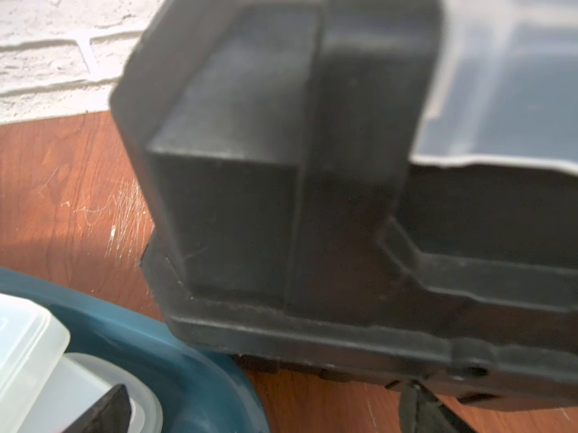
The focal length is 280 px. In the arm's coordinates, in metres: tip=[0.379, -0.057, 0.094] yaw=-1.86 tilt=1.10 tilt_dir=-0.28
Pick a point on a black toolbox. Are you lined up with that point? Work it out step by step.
Black toolbox: pixel (272, 170)
Going straight down, the gripper lands at: (271, 427)
Gap right in the picture ~ 0.001 m
Gap up in the picture ~ 0.027 m
Picture right, in the arm's axes = (cos(yaw), sin(yaw)) = (cos(-1.86), sin(-1.86)) = (-0.285, -0.958)
Picture up, in the arm's axes = (-sin(yaw), cos(yaw)) = (0.958, -0.285)
Move = gap right * picture right + gap up * picture up = 0.001 * (-0.285, -0.958) + 0.027 * (0.958, -0.285) = (0.026, -0.009) m
Target = tip + move = (0.379, -0.057) + (0.026, -0.009) = (0.405, -0.066) m
Length of the move = sqrt(0.026**2 + (-0.009)**2) = 0.028 m
Lined up (within 0.02 m)? 0.028 >= 0.02, so no
